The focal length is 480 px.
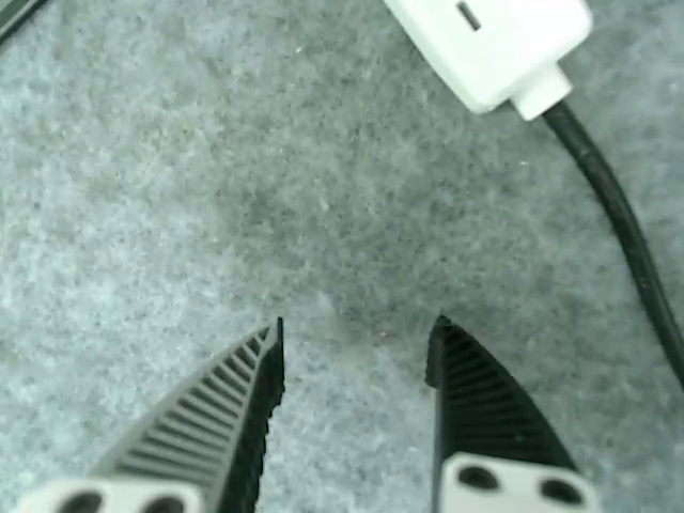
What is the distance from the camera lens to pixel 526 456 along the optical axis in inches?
3.04

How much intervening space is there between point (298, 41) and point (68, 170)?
0.197ft

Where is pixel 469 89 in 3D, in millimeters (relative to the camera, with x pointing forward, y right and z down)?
(92, 26, -31)

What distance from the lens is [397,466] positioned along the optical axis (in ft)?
0.391

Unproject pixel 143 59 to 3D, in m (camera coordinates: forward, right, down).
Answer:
(0.104, -0.040, -0.041)

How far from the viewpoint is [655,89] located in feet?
0.315

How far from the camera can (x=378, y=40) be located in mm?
99

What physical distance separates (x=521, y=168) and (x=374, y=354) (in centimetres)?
5.3

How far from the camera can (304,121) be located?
0.104 m

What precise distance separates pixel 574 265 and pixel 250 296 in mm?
73

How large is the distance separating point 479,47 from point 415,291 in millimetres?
52

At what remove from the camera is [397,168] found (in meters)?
0.105

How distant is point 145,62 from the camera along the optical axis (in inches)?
4.10

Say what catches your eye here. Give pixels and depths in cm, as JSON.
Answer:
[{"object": "white outlet socket", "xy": [492, 44], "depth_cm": 8.9}]

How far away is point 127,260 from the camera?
116 millimetres
